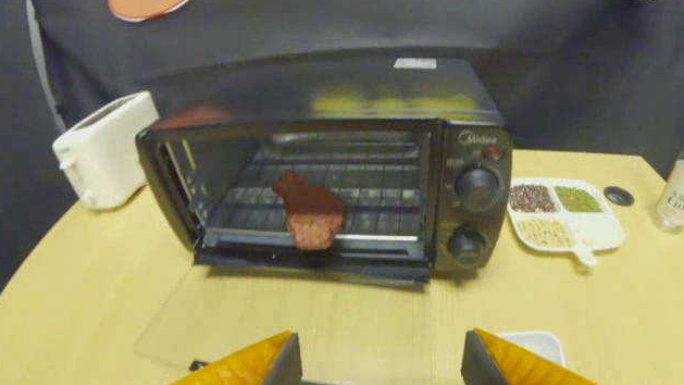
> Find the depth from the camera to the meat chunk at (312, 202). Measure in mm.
373 millimetres or so.
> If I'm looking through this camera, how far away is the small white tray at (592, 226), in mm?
Its depth is about 401 millimetres.
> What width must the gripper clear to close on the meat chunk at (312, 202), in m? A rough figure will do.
Around 0.06 metres, I'd say.
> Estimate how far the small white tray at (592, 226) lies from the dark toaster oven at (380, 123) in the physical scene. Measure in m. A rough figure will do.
It comes to 0.33 metres.
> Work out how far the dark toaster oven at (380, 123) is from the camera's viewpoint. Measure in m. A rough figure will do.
Somewhere near 0.26 metres.
